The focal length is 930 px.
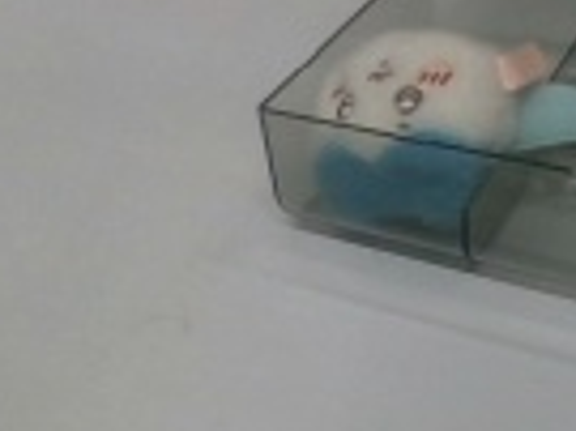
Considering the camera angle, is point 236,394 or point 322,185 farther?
point 322,185

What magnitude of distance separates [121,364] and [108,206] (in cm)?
7.6

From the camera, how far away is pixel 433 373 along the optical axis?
0.772 ft

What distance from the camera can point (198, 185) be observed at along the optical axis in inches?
12.43

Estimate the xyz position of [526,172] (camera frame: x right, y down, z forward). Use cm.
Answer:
(5.9, -1.0, 22.5)

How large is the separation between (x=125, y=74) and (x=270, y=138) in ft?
0.466

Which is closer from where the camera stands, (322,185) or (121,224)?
(322,185)

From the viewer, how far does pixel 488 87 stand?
252 millimetres

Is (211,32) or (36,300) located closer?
(36,300)

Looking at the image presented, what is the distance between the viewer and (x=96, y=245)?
11.68 inches

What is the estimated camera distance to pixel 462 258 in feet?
0.850

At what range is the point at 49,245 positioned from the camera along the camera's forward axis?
30.0cm

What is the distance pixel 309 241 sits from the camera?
28.4 cm

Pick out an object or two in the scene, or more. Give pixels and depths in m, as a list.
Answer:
- small plush toy (420, 96): 0.254 m

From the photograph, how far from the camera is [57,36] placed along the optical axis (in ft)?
1.395

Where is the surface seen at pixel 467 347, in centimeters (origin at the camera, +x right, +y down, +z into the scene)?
(4.7, 3.5, 24.0)

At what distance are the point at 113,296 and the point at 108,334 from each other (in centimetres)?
1.7

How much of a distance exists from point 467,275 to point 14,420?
0.129 m
